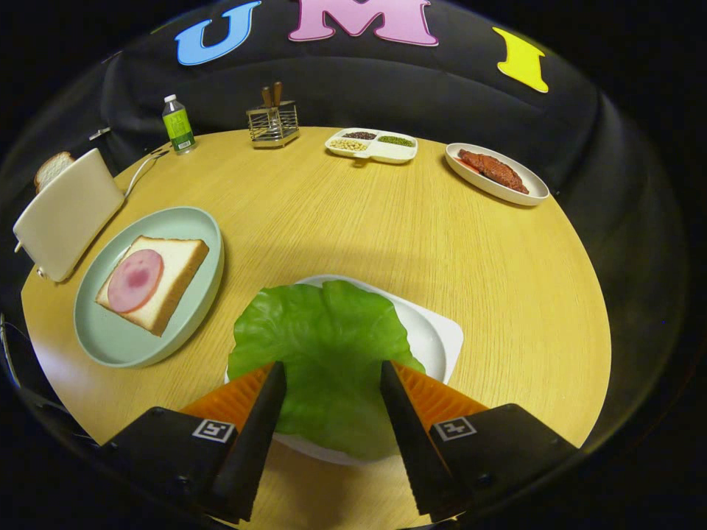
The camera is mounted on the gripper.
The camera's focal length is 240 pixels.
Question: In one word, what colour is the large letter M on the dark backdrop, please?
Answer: Pink

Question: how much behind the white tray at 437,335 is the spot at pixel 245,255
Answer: Approx. 0.06 metres.

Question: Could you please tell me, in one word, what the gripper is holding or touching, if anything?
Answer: Lettuce

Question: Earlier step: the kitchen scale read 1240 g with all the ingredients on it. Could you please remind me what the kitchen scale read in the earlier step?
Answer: It read 1240 g.

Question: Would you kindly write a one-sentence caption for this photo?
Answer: A robot gripper reaches over a table set with sandwich ingredients, a toaster and several dishes.

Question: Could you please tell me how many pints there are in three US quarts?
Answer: Six pints

